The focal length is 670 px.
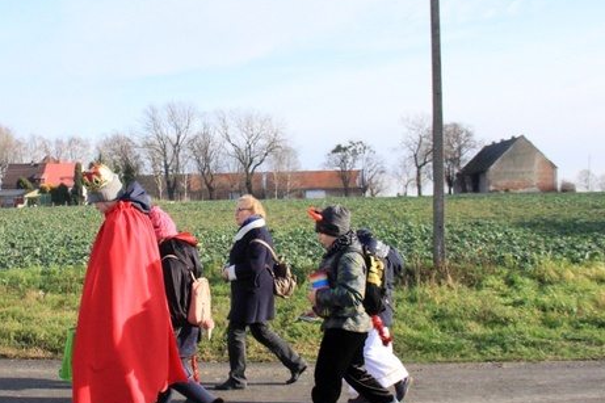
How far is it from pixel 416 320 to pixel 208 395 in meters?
4.93

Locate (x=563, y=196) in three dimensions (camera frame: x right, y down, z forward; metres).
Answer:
(20.77, -0.31, 56.40)

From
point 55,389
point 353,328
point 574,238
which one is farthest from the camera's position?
point 574,238

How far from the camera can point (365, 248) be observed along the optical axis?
502cm

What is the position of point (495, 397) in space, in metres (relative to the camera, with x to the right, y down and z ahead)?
(1.76, 1.80, 6.27)

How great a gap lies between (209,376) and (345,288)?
10.0ft

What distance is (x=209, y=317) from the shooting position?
547 cm

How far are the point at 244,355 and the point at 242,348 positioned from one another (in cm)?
8

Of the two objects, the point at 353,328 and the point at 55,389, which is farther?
the point at 55,389

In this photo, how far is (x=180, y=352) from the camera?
17.6 ft

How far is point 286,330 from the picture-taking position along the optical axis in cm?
893

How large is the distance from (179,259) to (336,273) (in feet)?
4.33

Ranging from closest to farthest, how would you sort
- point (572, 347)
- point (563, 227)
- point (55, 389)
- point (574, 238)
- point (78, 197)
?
point (55, 389)
point (572, 347)
point (574, 238)
point (563, 227)
point (78, 197)

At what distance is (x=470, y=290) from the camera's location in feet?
37.1

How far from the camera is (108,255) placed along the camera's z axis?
468 cm

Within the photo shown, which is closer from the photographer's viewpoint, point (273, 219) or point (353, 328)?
point (353, 328)

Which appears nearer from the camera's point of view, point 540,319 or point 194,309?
point 194,309

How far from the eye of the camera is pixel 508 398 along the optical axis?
20.4 feet

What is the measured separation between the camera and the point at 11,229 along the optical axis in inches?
1217

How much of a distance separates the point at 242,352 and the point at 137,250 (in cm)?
220

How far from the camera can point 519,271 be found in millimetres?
12725

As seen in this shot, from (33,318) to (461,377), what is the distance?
19.7ft

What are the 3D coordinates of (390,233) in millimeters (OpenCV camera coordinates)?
(2484, 921, 19571)
